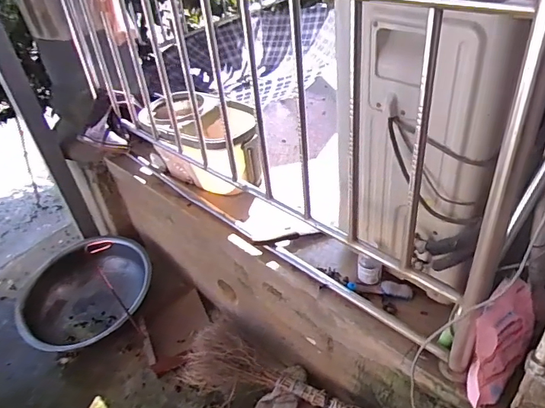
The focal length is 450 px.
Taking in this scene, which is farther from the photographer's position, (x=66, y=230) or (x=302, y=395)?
(x=66, y=230)

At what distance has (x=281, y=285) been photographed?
118.5 centimetres

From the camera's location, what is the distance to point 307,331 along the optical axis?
3.988 ft

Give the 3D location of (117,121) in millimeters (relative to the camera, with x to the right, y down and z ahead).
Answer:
(-483, -257, 1377)

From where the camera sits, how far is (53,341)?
1.506 meters

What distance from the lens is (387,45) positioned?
0.791 metres

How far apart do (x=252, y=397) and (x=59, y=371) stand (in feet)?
2.129

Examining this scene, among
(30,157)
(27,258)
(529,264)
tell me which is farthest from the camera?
(30,157)

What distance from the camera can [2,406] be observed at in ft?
4.423

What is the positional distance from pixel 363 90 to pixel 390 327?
0.502 metres

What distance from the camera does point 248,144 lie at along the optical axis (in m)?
1.278

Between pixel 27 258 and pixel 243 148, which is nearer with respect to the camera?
pixel 243 148

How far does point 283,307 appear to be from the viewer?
1.240m

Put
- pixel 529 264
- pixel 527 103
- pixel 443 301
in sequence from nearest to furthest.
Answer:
pixel 527 103 < pixel 529 264 < pixel 443 301

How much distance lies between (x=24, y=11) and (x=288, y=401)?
1.583 metres

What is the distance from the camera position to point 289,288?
3.812 ft

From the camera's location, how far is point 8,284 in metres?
1.595

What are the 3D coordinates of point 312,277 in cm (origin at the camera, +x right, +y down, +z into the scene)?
(10.0, 18.2, 110.7)

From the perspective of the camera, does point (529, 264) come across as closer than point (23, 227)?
Yes

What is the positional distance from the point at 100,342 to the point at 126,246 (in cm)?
33.4

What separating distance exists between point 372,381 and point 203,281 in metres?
0.639

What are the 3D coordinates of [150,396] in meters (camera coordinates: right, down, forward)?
(-0.373, 0.591, 1.363)

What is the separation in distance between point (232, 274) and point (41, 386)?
28.48 inches
